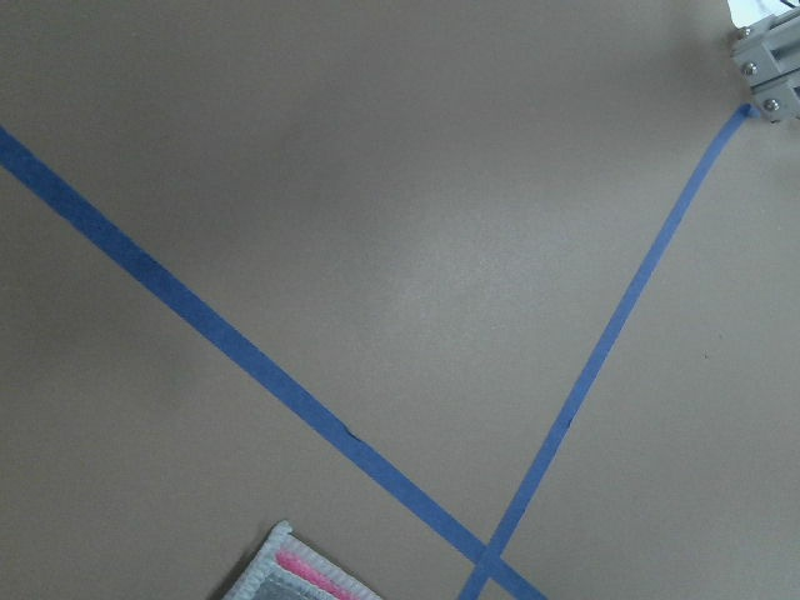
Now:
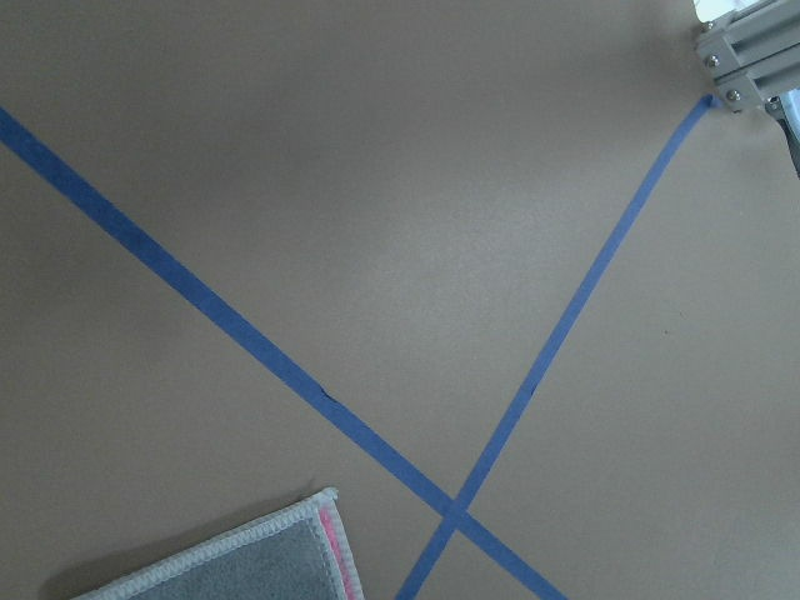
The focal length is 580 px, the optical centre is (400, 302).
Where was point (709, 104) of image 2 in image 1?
[746, 114]
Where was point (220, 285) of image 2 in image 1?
[235, 315]
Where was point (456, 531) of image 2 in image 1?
[490, 580]
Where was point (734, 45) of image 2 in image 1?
[774, 52]
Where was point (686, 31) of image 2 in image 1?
[722, 38]
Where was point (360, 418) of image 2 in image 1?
[386, 457]
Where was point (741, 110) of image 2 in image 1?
[779, 120]
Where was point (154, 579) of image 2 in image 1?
out of view
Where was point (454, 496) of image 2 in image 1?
[487, 542]
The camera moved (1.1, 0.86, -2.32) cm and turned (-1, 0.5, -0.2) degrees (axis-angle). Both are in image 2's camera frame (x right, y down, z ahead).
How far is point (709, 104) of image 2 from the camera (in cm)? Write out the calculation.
In image 1: (746, 114)
Lens distortion: small
With the camera's turn undone = (746, 114) rotated by (1, -0.5, 0.2) degrees = (742, 105)
Shift in x = 742 − 709 = 33 px
Pixels from centre = 742 − 400 = 342 px
Depth = (focal length × move right − pixels from centre × move ahead) / shift = (580 × 1.1 − 342 × (-2.32)) / 33 = (638 − (-793.44)) / 33 = 1431.44 / 33 = 43.4 cm
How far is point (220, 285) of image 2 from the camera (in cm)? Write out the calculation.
In image 1: (235, 315)
Lens distortion: small
With the camera's turn undone = (235, 315) rotated by (1, -0.5, 0.2) degrees = (230, 304)
Shift in y = 304 − 285 = 19 px
Pixels from centre = 304 − 302 = 2 px
Depth = (focal length × move down − pixels from centre × move ahead) / shift = (580 × 0.86 − 2 × (-2.32)) / 19 = (498.8 − (-4.64)) / 19 = 503.44 / 19 = 26.5 cm
